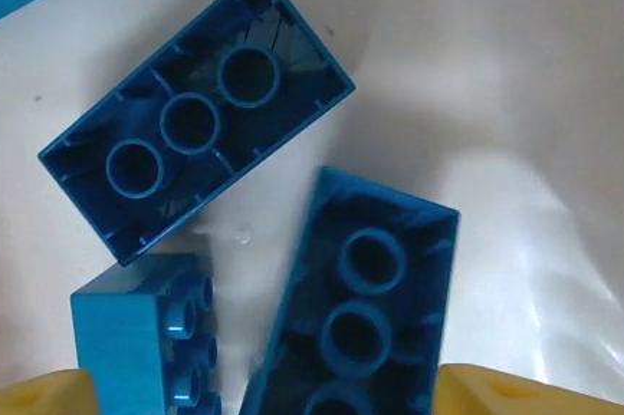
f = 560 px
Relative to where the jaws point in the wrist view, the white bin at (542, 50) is 45 mm up.
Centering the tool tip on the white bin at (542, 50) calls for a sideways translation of 63 mm to the right.
